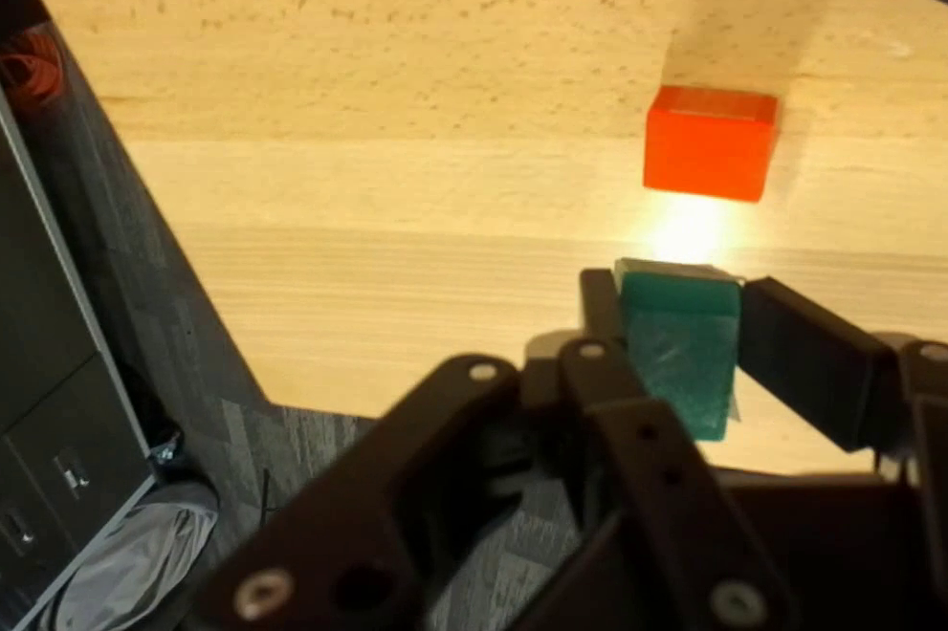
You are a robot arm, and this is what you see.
A grasp on the orange-red block requires a jaw opening of about 3.8 cm.
